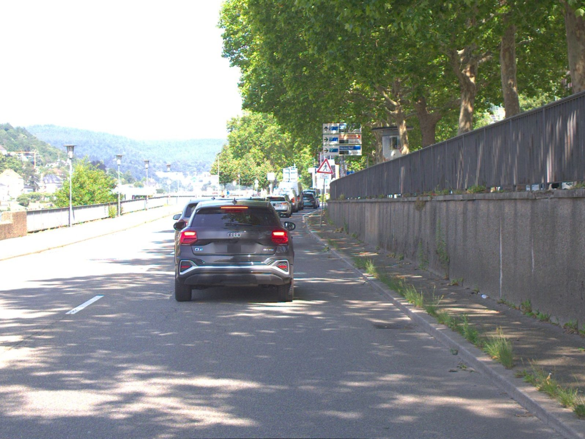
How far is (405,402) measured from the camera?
378 inches

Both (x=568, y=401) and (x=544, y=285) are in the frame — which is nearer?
(x=568, y=401)

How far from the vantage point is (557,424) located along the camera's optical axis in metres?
8.32

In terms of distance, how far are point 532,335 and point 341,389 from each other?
333 centimetres

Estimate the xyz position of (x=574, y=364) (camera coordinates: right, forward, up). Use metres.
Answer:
(2.38, 10.63, -1.22)

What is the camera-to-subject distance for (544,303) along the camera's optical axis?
14.5 m

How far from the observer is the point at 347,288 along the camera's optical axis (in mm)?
21538

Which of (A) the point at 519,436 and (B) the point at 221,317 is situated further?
(B) the point at 221,317

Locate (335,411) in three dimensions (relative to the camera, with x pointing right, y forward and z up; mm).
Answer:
(314, 9266, -1405)

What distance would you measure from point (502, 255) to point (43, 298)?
7.34 m

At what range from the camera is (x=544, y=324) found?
46.1ft

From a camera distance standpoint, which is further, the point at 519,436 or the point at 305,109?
the point at 305,109

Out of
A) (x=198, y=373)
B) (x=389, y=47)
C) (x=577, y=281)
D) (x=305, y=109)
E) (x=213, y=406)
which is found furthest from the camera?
(x=305, y=109)

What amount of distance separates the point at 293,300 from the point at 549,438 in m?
10.4

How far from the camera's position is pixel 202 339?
45.4 feet

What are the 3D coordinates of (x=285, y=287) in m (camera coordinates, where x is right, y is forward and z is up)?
(-0.11, 18.54, -1.00)

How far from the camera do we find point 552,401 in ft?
28.9

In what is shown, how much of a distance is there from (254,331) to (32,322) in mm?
2984

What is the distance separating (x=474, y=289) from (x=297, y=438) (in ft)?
38.5

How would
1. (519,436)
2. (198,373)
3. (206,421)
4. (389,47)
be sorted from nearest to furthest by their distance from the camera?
(519,436) < (206,421) < (198,373) < (389,47)

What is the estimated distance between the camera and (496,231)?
17.7 m

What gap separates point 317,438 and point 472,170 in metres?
13.4

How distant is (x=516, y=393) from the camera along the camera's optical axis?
31.9 feet
